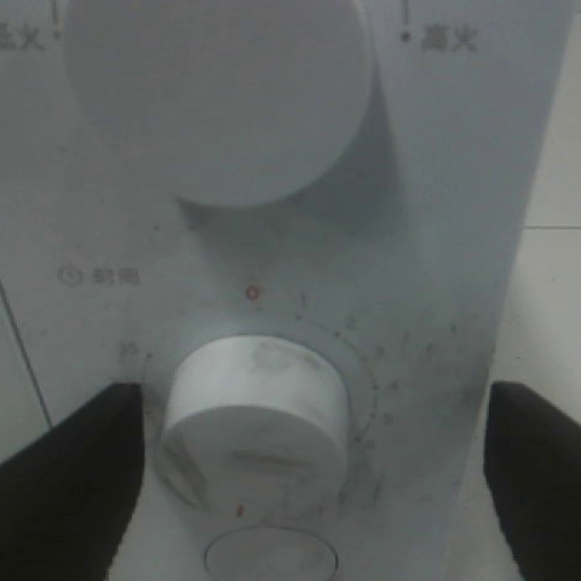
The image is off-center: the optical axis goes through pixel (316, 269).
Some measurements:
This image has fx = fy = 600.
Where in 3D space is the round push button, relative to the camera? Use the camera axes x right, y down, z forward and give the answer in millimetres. (-11, 79, 164)
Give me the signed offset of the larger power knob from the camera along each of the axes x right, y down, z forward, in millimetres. (-12, -21, 77)
